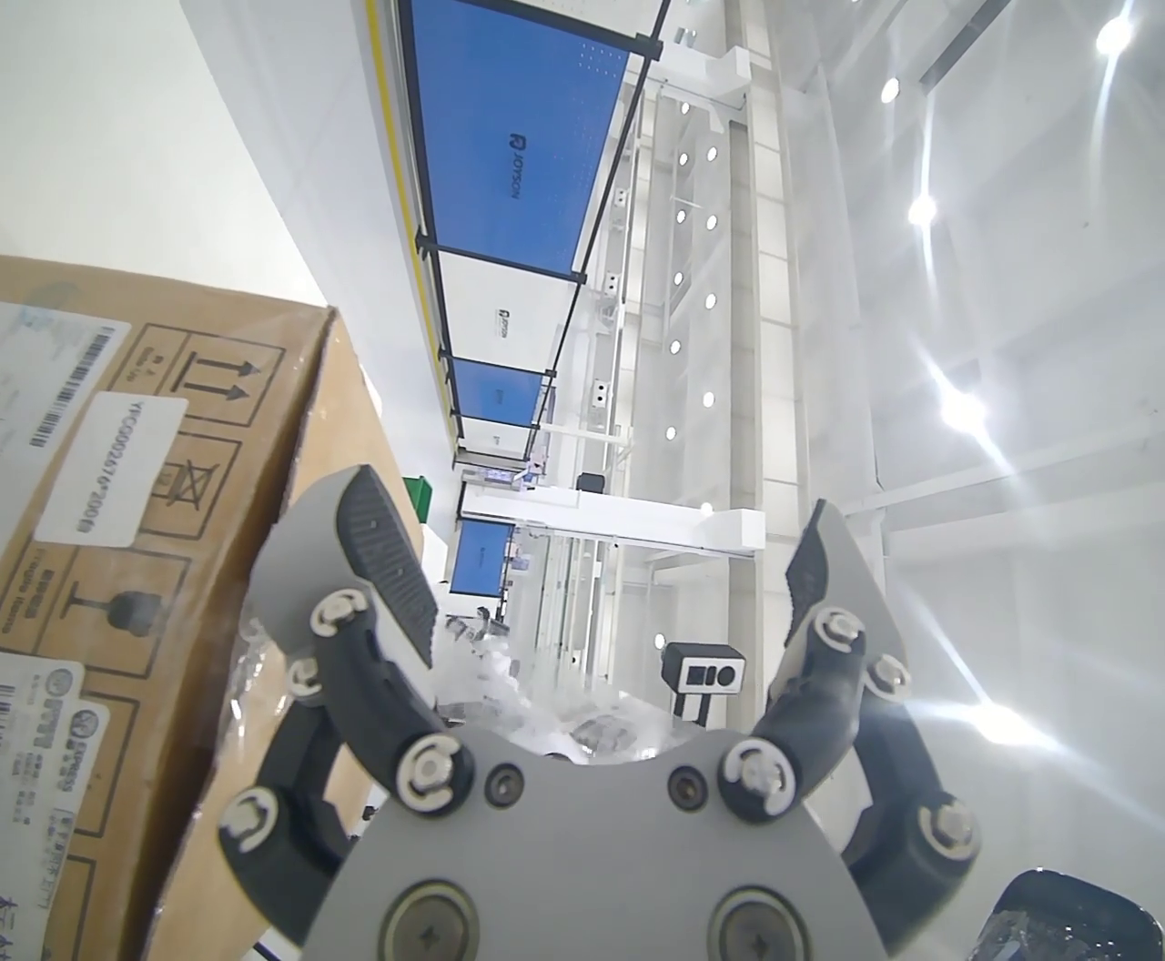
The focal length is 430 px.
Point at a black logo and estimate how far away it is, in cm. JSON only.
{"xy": [515, 138], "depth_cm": 216.2}
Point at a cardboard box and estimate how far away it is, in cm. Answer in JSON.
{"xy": [131, 669], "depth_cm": 10.1}
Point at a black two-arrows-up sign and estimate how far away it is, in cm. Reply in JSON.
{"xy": [244, 369], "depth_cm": 13.4}
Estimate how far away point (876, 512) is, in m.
4.283
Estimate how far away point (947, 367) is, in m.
3.705
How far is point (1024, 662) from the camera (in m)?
3.017
